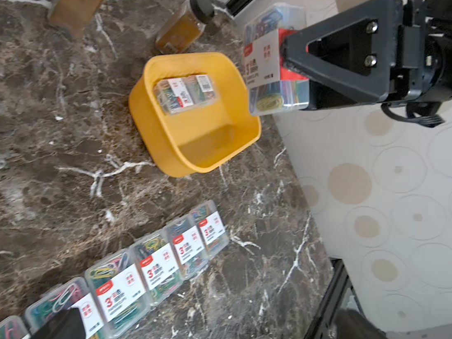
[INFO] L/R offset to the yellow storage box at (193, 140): Left by 25 mm
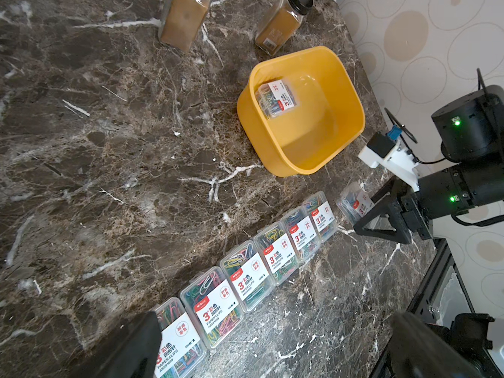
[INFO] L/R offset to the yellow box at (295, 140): Right by 39 mm
